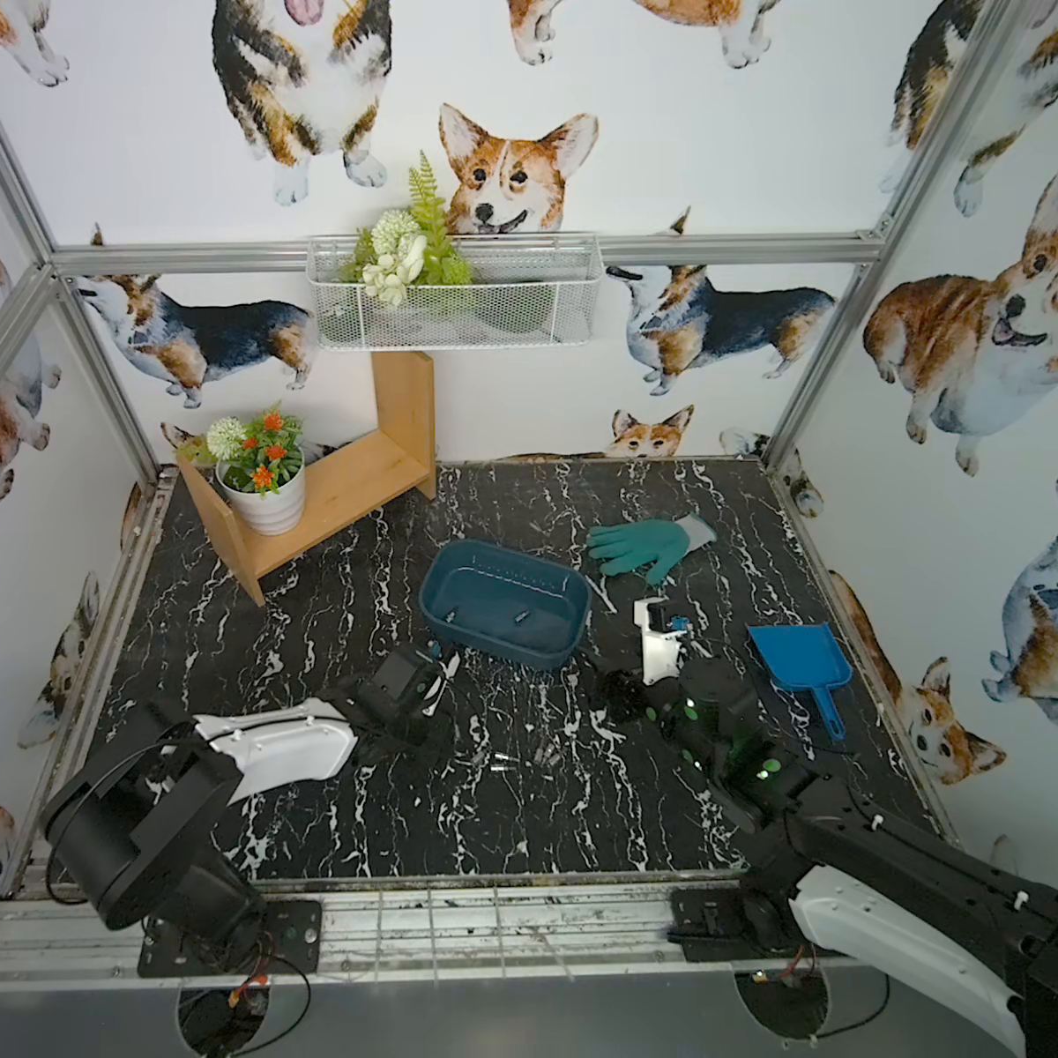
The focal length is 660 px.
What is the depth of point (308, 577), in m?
1.085
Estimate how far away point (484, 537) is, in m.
1.138
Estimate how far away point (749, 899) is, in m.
0.672
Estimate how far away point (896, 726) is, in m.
0.967
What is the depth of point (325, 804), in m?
0.852
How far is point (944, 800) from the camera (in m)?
0.893
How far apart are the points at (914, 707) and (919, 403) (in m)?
0.432
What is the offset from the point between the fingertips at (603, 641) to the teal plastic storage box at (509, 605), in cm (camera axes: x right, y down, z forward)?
-9.6, -1.8, 21.9
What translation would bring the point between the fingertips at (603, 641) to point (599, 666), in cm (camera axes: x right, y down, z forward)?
-2.8, 1.2, -9.4
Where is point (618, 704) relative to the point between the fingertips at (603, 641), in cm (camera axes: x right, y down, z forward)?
-0.7, 5.3, -9.4
